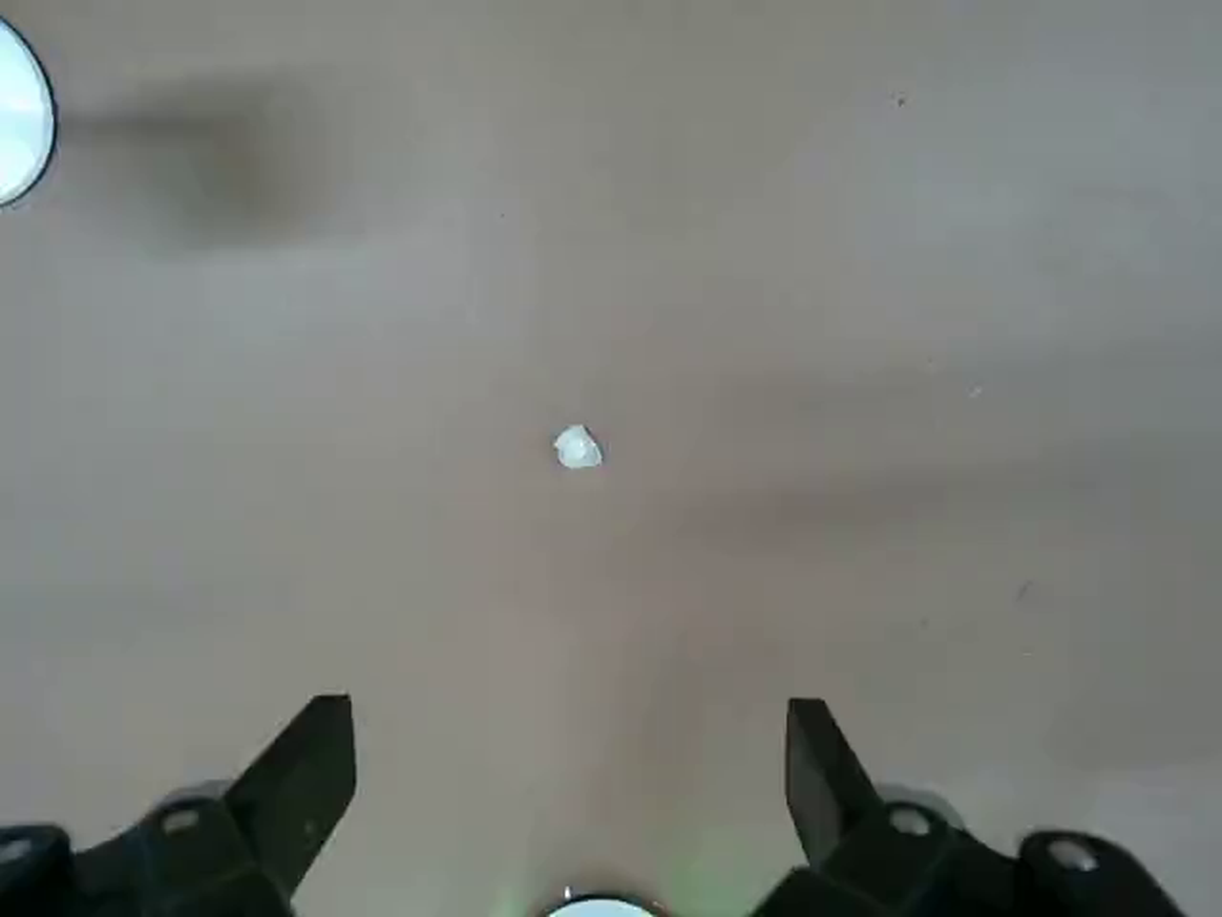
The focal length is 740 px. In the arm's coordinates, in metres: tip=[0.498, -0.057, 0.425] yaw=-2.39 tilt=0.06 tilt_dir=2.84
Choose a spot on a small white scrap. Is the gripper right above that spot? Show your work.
Small white scrap: pixel (575, 444)
Where the gripper would land: (596, 436)
Offset right in the image ≈ -0.016 m
Offset up in the image ≈ -0.005 m
Image right, in the arm's axes = (cos(yaw), sin(yaw)) = (cos(-2.39), sin(-2.39)) = (-0.731, -0.683)
Image up, in the arm's axes = (-sin(yaw), cos(yaw)) = (0.683, -0.731)
Move = offset right * image right + offset up * image up = -0.016 * (-0.731, -0.683) + (-0.005) * (0.683, -0.731) = (0.008, 0.015) m
Goal = tip + move = (0.498, -0.057) + (0.008, 0.015) = (0.506, -0.042) m
Distance to move = sqrt(0.008^2 + 0.015^2) = 0.017 m
Lined up (within 0.02 m)? 0.017 < 0.02, so yes
